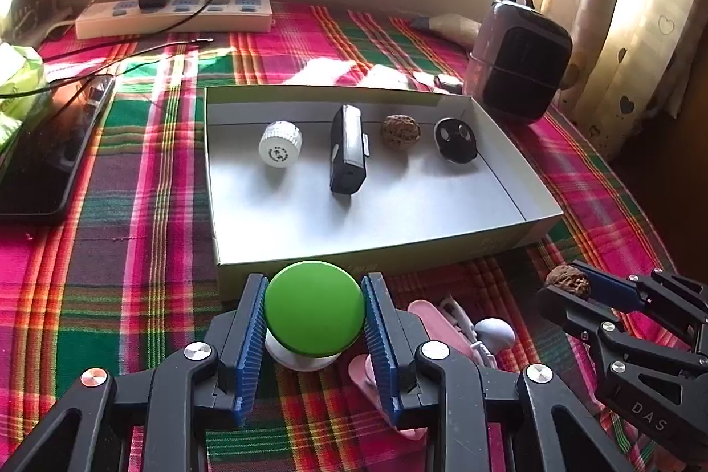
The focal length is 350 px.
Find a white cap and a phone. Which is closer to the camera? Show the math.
White cap: at (281, 142), depth ≈ 22.2 cm
Phone: at (34, 178), depth ≈ 18.2 cm
Comparison: 18.2 < 22.2
Closer to the camera: phone
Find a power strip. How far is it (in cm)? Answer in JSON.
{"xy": [243, 13], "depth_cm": 37.6}
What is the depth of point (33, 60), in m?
0.22
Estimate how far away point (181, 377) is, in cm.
6.8
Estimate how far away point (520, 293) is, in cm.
20.4
